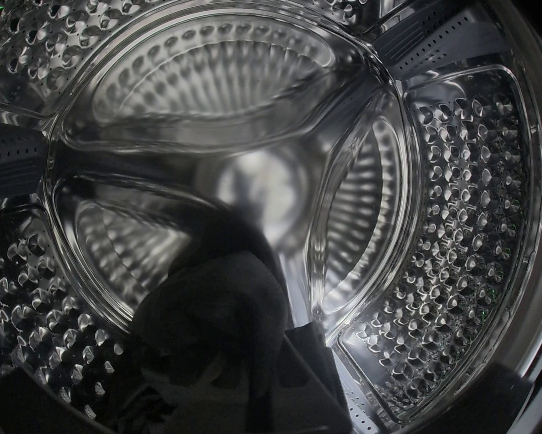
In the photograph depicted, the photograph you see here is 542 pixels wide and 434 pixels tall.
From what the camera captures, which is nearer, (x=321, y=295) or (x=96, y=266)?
(x=96, y=266)

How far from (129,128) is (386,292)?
38.9cm

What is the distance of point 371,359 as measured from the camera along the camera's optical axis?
174 mm

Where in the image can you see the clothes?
(214, 323)

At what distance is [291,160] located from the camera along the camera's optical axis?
171mm

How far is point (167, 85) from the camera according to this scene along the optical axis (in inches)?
4.53

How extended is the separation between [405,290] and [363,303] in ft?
0.224

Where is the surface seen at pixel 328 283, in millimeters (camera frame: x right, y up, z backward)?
(79, -88, -220)

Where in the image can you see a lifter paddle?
(314, 369)

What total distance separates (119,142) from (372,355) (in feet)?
1.287

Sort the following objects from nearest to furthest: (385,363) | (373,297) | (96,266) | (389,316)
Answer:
(96,266)
(385,363)
(389,316)
(373,297)

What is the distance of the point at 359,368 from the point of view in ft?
0.564

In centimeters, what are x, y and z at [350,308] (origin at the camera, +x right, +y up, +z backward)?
(13.1, -14.5, -24.6)

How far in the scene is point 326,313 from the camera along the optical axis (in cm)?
23.0

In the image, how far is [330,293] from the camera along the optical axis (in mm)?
230

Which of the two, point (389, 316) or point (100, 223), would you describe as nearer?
point (100, 223)

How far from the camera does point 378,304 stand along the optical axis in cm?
22.9

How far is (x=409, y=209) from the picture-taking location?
0.790ft
